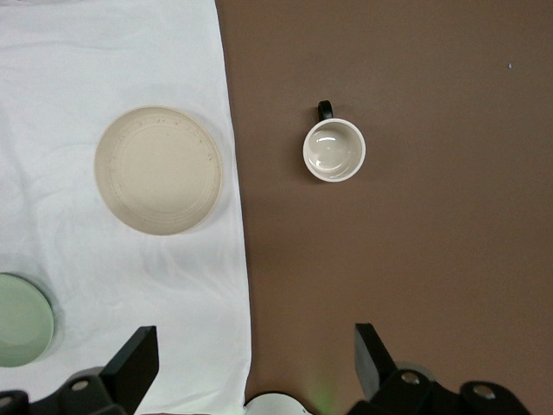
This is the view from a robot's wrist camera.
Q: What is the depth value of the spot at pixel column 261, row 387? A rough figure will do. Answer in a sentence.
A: In camera coordinates, the spot at pixel column 261, row 387 has a depth of 693 millimetres.
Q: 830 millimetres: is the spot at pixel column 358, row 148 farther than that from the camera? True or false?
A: False
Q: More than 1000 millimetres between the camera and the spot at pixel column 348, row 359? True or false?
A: False
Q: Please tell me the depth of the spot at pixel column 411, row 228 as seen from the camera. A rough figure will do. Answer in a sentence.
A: The range from the camera to the spot at pixel column 411, row 228 is 614 millimetres.
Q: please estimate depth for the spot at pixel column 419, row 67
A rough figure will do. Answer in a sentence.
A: Along the camera's viewing axis, the spot at pixel column 419, row 67 is 559 millimetres out.
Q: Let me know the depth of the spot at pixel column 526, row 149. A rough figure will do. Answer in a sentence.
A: Measured from the camera, the spot at pixel column 526, row 149 is 578 millimetres away.
